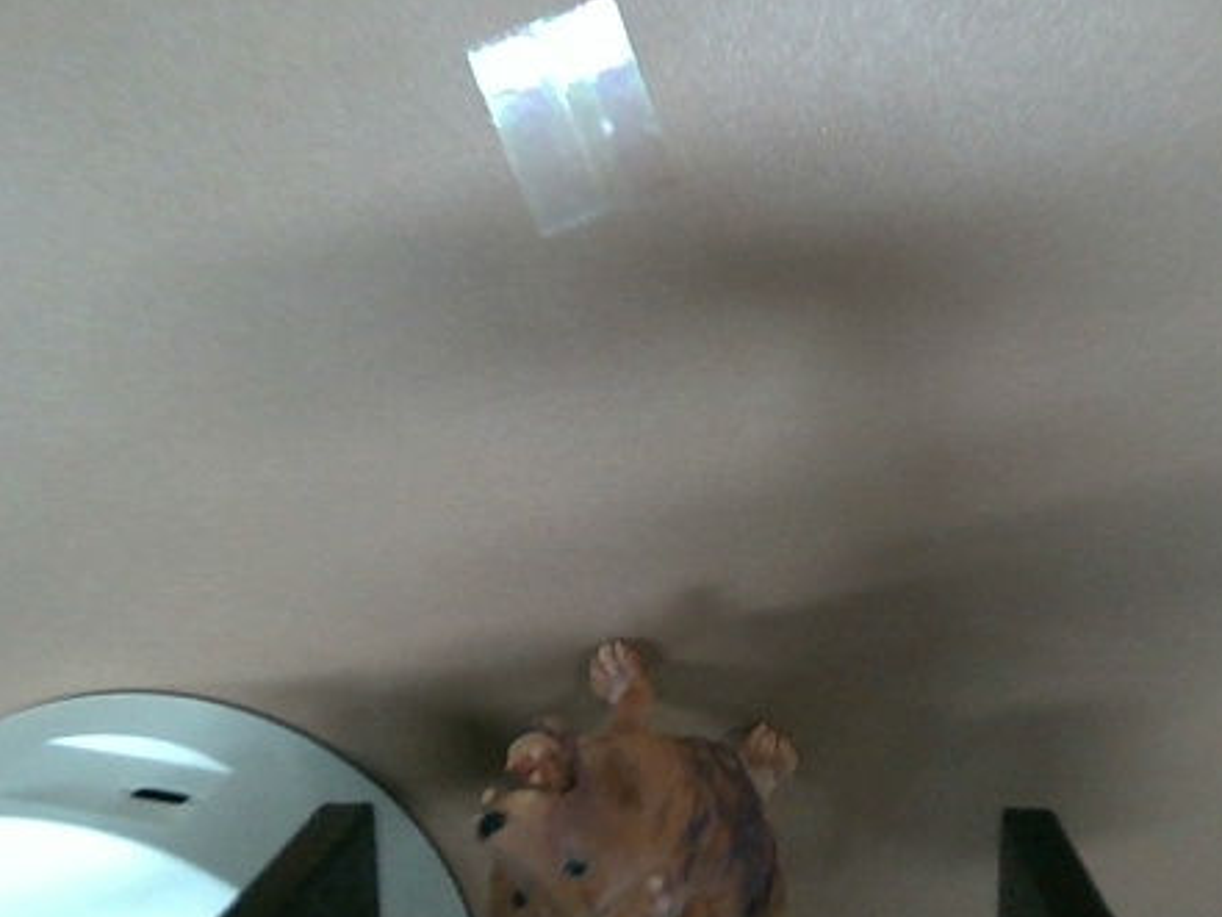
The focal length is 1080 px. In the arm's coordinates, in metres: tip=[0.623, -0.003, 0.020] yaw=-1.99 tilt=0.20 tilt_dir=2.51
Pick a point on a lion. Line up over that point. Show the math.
Lion: pixel (641, 874)
Where the gripper would land: (692, 833)
Error right in the picture ≈ -0.001 m
Error up in the picture ≈ 0.022 m, ignoring height (the point only appears below the landing spot because of the viewpoint)
Picture right, in the arm's axes = (cos(yaw), sin(yaw)) = (cos(-1.99), sin(-1.99)) = (-0.407, -0.913)
Picture up, in the arm's axes = (-sin(yaw), cos(yaw)) = (0.913, -0.407)
Move = error right · picture right + error up · picture up = -0.001 · (-0.407, -0.913) + 0.022 · (0.913, -0.407) = (0.020, -0.008) m
Target = tip + move = (0.623, -0.003) + (0.020, -0.008) = (0.643, -0.011) m
Distance to move = √(0.020² + (-0.008)²) = 0.022 m
Lined up before the move (within 0.02 m)? 0.022 ≥ 0.02, so no
